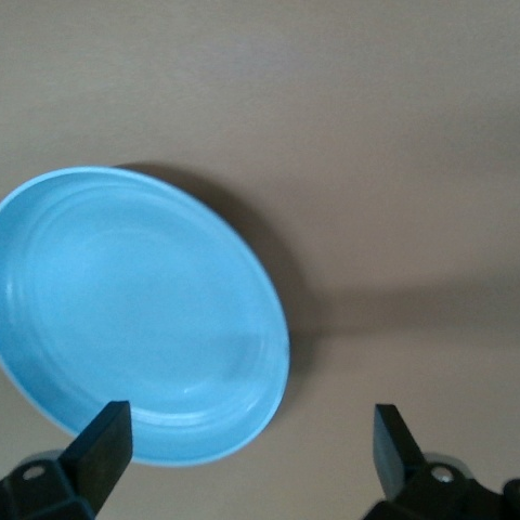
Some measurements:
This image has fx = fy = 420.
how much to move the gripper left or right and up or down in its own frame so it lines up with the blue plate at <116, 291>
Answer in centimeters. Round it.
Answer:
Move the gripper 9 centimeters left and 3 centimeters up.
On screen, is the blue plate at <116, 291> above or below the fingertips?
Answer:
In the photo, the blue plate at <116, 291> is above the fingertips.
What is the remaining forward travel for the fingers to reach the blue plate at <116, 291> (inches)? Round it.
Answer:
Around 4 inches forward.
